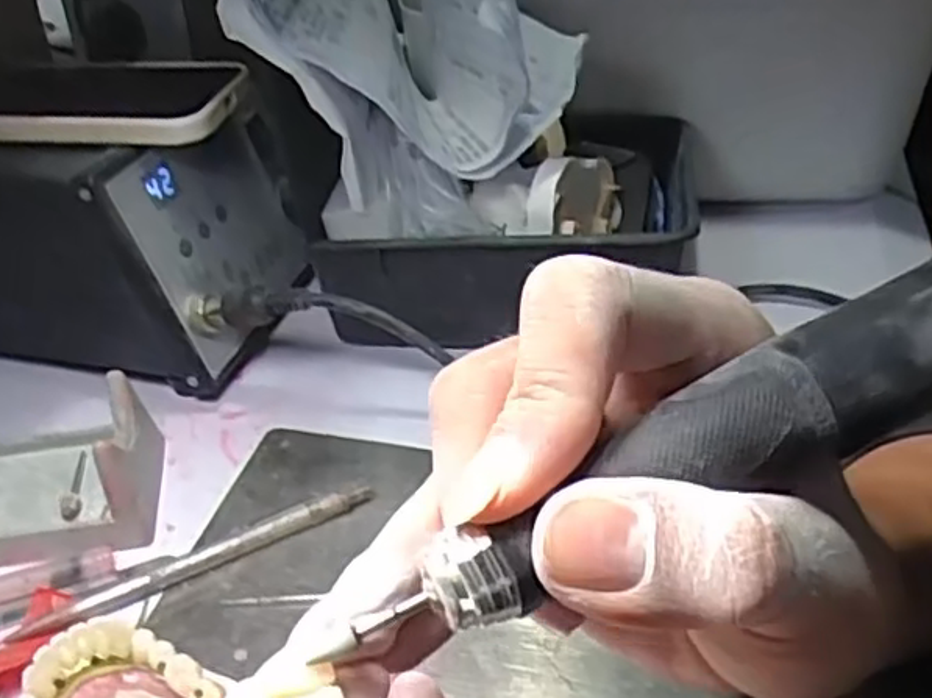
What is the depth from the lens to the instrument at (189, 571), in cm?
34.3
